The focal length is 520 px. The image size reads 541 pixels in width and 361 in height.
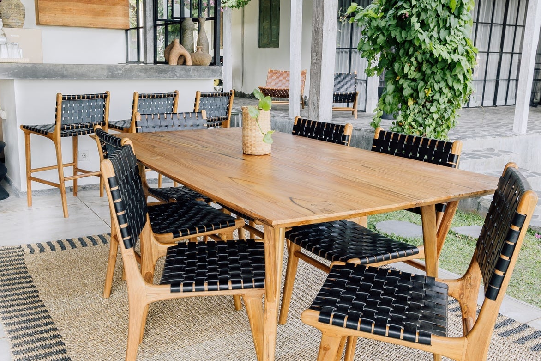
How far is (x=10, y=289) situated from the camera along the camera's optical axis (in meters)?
2.51

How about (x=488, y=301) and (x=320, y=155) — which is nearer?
(x=488, y=301)

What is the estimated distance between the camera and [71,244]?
312 centimetres

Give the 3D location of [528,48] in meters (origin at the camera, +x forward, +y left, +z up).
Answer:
(5.21, -2.51, 1.29)

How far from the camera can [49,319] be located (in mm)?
2250

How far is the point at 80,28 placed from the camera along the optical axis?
673 cm

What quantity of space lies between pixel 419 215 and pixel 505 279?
9.27 feet

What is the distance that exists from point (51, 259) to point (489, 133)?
4.36 metres

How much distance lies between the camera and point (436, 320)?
1.44 metres

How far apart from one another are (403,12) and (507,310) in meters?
2.23

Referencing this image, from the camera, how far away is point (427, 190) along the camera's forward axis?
1.72m

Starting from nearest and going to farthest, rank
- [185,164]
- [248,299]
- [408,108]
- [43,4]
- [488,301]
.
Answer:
1. [488,301]
2. [248,299]
3. [185,164]
4. [408,108]
5. [43,4]

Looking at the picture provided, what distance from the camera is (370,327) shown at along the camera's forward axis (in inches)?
54.1

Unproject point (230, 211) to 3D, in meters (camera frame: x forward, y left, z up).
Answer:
(2.69, 0.21, -0.16)

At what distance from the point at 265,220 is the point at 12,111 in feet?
11.2

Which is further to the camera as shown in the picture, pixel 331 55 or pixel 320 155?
pixel 331 55

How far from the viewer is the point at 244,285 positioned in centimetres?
162

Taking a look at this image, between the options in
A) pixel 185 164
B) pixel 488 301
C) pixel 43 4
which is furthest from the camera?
pixel 43 4

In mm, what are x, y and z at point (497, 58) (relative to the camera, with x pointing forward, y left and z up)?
(8385, -3562, 1915)

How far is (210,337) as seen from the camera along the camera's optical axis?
85.1 inches

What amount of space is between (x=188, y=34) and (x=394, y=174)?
334 cm

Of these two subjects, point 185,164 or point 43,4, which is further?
point 43,4

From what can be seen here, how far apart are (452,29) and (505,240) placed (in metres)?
2.84
